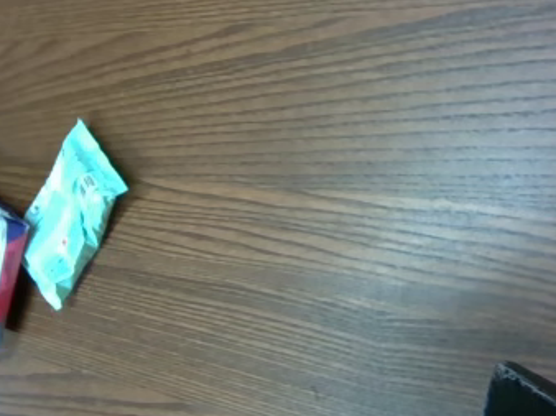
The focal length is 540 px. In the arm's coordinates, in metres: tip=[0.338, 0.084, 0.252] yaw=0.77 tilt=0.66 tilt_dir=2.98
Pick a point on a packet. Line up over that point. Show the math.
Packet: at (69, 211)
Spot straight below the gripper: (403, 285)
Gap right in the picture ≈ -0.248 m
Gap up in the picture ≈ 0.049 m
Picture right, in the arm's axes = (cos(yaw), sin(yaw)) = (cos(0.77), sin(0.77)) = (0.718, 0.696)
Picture up, in the arm's axes = (-sin(yaw), cos(yaw)) = (-0.696, 0.718)
Move = gap right * picture right + gap up * picture up = -0.248 * (0.718, 0.696) + 0.049 * (-0.696, 0.718) = (-0.212, -0.137) m
Target = tip + move = (0.338, 0.084) + (-0.212, -0.137) = (0.126, -0.053) m
Distance to move = sqrt((-0.212)^2 + (-0.137)^2) = 0.252 m
Lined up already (within 0.02 m)? 0.252 >= 0.02, so no
